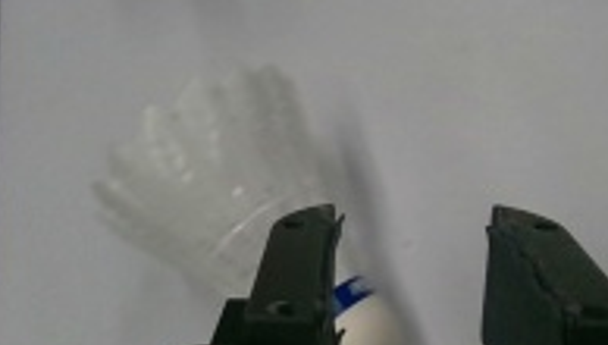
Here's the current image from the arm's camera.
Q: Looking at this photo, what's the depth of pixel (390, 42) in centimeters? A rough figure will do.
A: 24
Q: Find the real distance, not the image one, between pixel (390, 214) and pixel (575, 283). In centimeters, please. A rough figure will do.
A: 12
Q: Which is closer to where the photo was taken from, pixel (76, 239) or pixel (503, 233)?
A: pixel (503, 233)
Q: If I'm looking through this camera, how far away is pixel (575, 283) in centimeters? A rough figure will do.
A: 8
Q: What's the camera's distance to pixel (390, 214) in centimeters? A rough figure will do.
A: 20
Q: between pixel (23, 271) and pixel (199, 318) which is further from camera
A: pixel (23, 271)
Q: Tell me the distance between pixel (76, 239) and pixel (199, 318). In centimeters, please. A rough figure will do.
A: 6
